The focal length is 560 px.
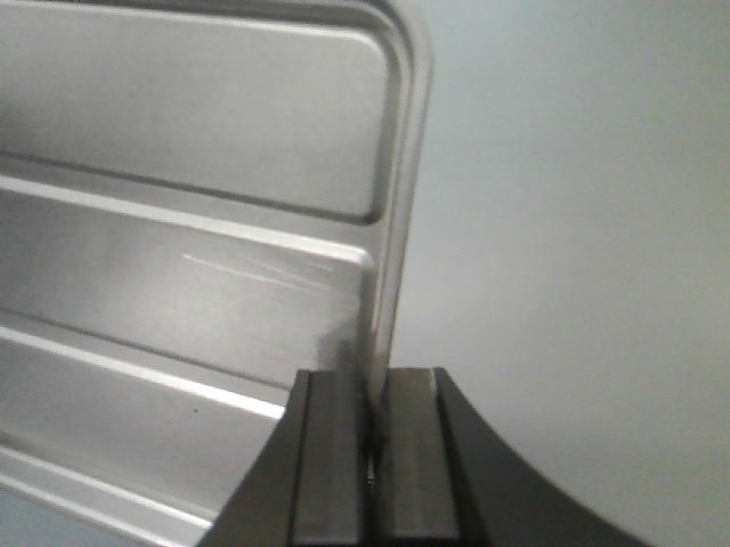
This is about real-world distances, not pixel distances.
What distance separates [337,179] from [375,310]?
3.2 centimetres

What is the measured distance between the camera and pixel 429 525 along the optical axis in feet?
0.251

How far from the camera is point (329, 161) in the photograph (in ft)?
0.430

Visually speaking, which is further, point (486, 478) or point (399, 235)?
point (399, 235)

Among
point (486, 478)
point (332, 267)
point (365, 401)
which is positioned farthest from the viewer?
point (332, 267)

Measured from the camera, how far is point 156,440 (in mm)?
160

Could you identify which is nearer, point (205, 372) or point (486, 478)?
point (486, 478)

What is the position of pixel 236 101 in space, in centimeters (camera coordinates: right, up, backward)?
(-3.1, 3.7, -13.7)

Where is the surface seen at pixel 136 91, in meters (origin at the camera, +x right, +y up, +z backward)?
(-0.058, 0.041, -0.143)

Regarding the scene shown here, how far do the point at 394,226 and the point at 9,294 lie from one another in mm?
119

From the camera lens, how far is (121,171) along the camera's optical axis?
150 millimetres

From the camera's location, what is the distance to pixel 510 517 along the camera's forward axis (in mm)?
67

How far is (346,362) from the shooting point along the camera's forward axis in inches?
5.23

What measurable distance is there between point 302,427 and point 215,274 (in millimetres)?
69

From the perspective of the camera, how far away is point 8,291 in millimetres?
166

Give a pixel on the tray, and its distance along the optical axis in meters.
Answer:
(195, 228), 0.148 meters

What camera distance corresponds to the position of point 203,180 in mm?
144

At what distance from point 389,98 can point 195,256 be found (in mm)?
67
